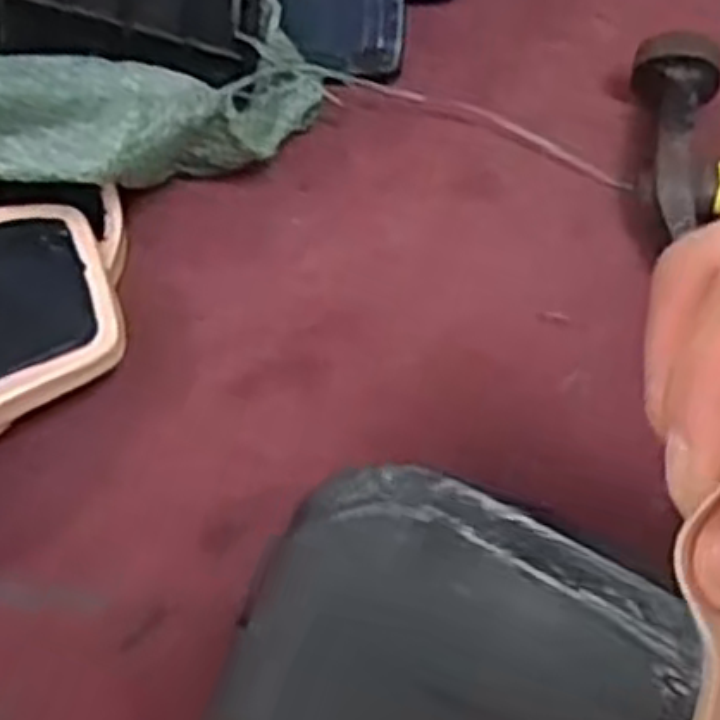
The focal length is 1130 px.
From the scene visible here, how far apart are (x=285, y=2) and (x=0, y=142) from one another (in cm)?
14.1

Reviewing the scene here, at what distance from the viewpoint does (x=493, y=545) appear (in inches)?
8.63

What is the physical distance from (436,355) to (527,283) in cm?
4.8

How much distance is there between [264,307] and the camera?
0.44 metres

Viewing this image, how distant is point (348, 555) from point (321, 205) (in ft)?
0.80

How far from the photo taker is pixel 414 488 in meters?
0.23

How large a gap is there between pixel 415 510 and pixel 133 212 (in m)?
0.27

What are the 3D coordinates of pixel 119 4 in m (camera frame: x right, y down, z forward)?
(-0.091, -0.136, 0.452)

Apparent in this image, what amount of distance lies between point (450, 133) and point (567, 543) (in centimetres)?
29.1

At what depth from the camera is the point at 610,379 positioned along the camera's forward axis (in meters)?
0.42

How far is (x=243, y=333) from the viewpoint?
43.6cm

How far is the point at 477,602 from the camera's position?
22.2cm

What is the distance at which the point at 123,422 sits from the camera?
41.7 centimetres

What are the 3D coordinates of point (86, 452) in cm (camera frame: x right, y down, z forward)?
(-9.7, 3.4, 41.4)

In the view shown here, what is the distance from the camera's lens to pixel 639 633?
20.3 centimetres

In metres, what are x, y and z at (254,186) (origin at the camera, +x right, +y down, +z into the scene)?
(-0.042, -0.070, 0.472)

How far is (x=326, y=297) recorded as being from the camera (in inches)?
17.37

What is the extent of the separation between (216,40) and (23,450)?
178mm
